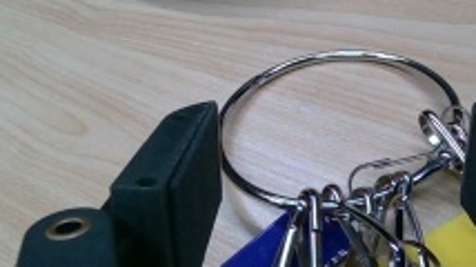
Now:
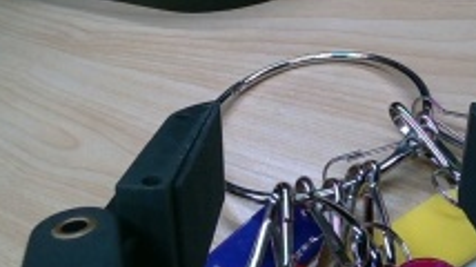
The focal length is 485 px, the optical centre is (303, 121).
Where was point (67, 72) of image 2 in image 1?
[74, 51]
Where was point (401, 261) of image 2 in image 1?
out of view
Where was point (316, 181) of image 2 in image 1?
[344, 189]
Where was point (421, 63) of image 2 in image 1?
[448, 68]
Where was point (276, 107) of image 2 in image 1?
[297, 105]
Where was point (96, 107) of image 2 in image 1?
[105, 91]
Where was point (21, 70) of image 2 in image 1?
[24, 45]
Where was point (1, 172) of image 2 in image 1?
[2, 154]
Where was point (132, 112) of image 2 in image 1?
[143, 99]
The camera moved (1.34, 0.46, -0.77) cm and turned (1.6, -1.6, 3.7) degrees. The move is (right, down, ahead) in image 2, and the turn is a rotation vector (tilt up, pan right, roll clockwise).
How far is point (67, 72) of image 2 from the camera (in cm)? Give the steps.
Same point in image 1: (74, 51)
Lens distortion: small
With the camera's turn undone = (74, 51) rotated by (-1.6, 1.6, -3.7) degrees = (88, 80)
Parallax in x = 88 - 67 = 21 px
Pixels from centre = 88 - 303 = -215 px
Depth = (focal length · move right - pixels from centre · move ahead) / parallax = (485 · 1.34 - (-215) · (-0.77)) / 21 = (649.9 - 165.55) / 21 = 484.35 / 21 = 23.1 cm
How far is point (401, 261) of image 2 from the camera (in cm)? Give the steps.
Same point in image 1: out of view, so can't triangulate
Estimated depth ≈ 12.4 cm
